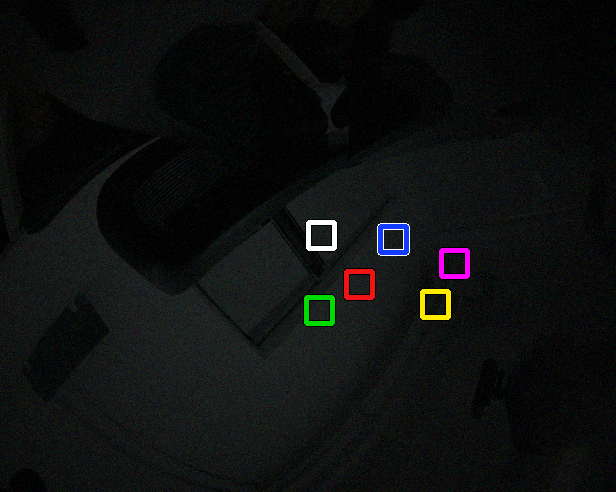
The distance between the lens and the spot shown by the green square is 1.28 meters.
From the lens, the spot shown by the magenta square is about 1.91 meters away.
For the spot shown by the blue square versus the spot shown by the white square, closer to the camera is the spot shown by the white square.
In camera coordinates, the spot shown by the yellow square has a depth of 1.78 meters.
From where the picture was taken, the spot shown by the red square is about 1.53 meters away.
